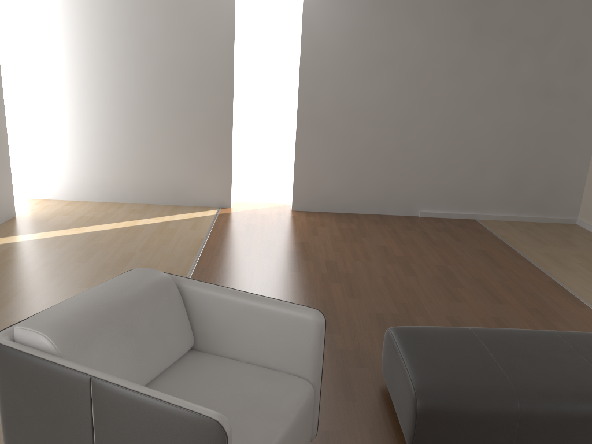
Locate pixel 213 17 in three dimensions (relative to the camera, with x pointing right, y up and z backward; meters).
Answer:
(-0.87, 2.13, -5.35)

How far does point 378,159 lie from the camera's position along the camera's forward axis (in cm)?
582

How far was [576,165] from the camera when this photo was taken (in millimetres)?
5900

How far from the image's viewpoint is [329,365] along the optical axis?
2828 millimetres

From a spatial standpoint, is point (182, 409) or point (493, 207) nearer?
point (182, 409)

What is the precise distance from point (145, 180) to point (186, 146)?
619 mm

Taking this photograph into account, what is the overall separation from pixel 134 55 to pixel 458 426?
486 cm

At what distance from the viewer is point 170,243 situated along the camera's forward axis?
4.62 m

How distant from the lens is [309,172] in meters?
5.84

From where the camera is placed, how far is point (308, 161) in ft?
19.0

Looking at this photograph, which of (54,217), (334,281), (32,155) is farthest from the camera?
(32,155)

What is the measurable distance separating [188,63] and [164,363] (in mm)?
4173

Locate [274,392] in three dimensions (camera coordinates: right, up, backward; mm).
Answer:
(-81, -640, -1926)

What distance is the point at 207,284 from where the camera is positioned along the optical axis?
85.2 inches

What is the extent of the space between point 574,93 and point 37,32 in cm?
582

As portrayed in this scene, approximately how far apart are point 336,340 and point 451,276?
156cm

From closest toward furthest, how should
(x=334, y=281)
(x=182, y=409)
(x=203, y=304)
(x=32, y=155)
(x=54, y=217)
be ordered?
1. (x=182, y=409)
2. (x=203, y=304)
3. (x=334, y=281)
4. (x=54, y=217)
5. (x=32, y=155)

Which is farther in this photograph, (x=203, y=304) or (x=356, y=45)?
(x=356, y=45)

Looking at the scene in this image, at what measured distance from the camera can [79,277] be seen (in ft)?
12.5

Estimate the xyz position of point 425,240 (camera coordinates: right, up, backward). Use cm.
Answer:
(130, -18, -514)

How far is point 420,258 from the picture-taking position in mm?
4614

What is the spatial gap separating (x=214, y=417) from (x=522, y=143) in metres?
5.45

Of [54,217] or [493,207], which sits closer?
[54,217]
